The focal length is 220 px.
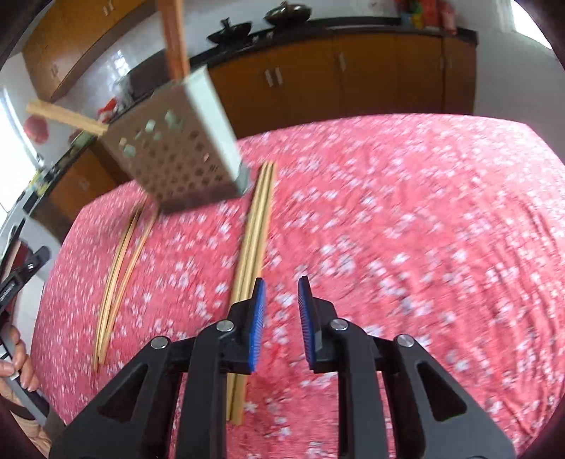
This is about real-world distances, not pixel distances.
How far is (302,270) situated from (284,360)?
0.228 feet

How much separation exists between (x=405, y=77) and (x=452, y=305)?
1.478 m

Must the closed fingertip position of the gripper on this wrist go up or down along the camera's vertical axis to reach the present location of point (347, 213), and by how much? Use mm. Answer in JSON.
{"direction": "up", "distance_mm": 51}

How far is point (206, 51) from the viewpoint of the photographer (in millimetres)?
1194

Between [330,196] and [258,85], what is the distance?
3.861ft

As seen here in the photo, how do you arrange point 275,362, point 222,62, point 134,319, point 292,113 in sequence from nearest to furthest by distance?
point 275,362
point 134,319
point 222,62
point 292,113

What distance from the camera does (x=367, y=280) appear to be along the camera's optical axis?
0.146 meters

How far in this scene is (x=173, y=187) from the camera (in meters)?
0.229

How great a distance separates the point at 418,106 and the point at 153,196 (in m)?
1.623

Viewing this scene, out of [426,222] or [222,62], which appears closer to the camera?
[426,222]

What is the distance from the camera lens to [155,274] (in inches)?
8.02

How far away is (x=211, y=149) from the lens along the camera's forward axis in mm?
191

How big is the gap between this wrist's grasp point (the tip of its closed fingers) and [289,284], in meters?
0.033

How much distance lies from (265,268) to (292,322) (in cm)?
5.1

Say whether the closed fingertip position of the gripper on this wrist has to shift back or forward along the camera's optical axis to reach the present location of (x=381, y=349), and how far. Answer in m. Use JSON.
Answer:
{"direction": "back", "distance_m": 0.061}

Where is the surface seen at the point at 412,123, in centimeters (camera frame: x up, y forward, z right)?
(16.1, 25.9, 19.8)

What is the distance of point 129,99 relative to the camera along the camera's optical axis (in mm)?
1312

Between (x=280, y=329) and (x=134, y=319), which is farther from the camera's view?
(x=134, y=319)

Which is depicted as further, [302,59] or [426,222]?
[302,59]

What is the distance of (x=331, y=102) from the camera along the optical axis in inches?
45.25

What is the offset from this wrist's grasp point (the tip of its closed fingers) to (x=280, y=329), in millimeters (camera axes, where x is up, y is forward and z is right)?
(-33, 11, -2)

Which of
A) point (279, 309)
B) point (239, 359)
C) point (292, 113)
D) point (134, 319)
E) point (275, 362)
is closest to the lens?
point (239, 359)

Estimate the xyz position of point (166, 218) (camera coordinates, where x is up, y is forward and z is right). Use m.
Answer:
(0.015, 0.260, -0.153)

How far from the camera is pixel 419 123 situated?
0.842 ft

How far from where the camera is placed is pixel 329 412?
0.317 ft

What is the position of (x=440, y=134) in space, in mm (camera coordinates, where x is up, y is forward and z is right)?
(137, 231, 228)

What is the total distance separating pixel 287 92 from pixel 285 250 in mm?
1230
